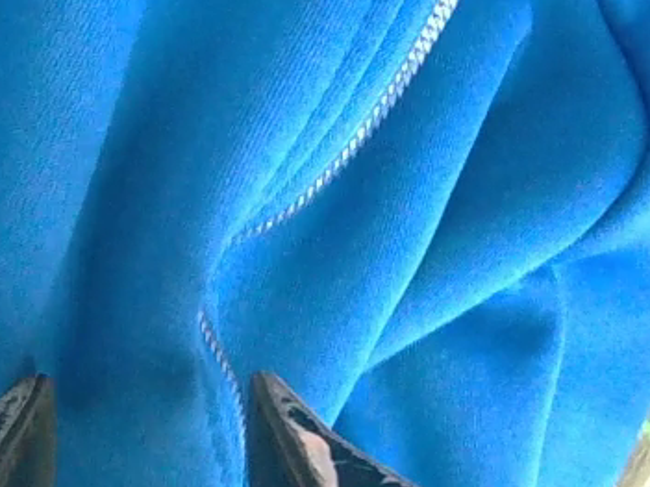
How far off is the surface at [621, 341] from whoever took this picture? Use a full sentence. The scene depth at the surface at [621, 341] is 277 mm.
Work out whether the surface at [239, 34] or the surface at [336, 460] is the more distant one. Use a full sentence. In this photo, of the surface at [239, 34] and the surface at [336, 460], the more distant one is the surface at [239, 34].
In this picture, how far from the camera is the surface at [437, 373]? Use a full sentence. The range from the camera to the surface at [437, 373] is 223 mm.
